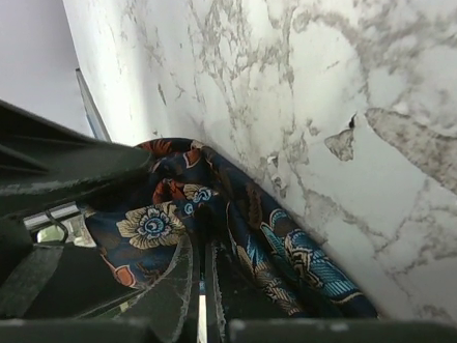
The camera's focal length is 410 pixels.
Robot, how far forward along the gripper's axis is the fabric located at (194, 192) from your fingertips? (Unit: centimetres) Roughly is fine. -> 1 centimeter
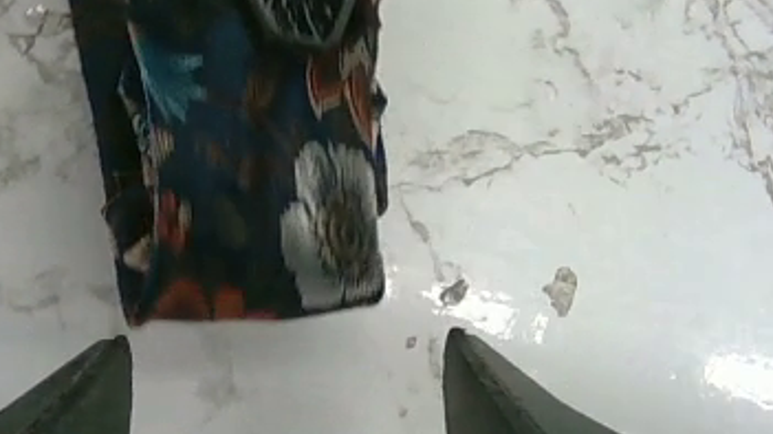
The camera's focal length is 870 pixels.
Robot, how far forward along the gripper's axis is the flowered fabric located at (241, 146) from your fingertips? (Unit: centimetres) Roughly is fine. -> 2 centimeters
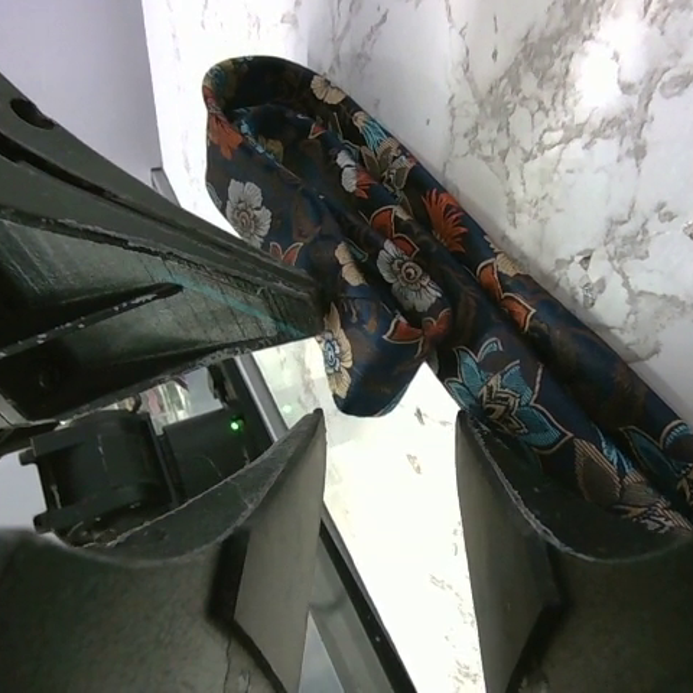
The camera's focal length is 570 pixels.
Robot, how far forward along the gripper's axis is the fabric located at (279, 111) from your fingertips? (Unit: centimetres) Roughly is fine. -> 11 centimeters
